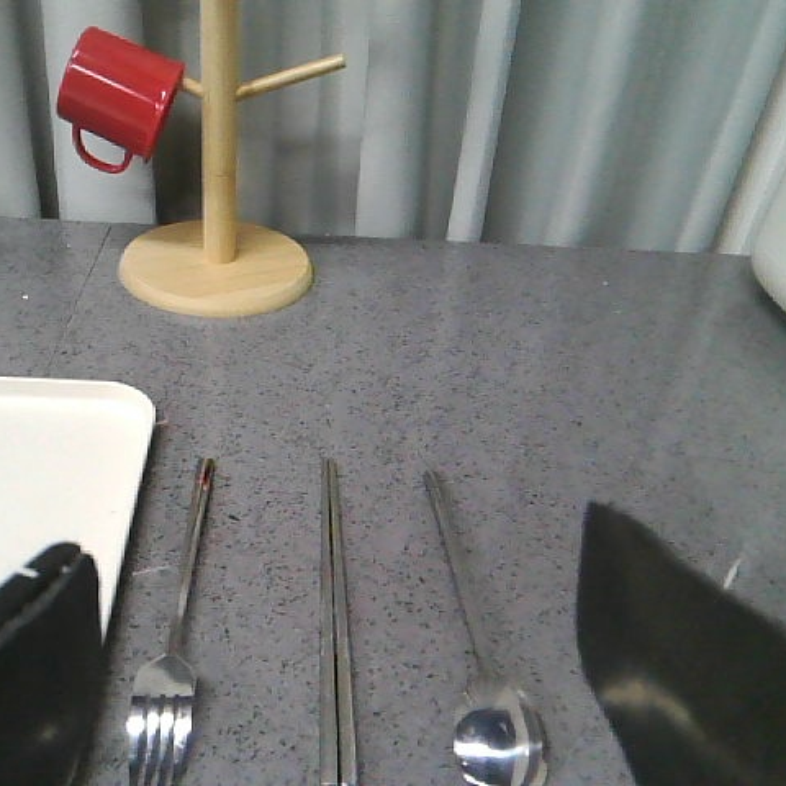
For someone opposite the camera, to bring the spoon @ x=500, y=732 closer to the fork @ x=164, y=683, should I say move it to your right or left? -> Right
Which side of the frame, left or right, would you cut away to lose the spoon @ x=500, y=732 while keeping the fork @ x=164, y=683? -> Right
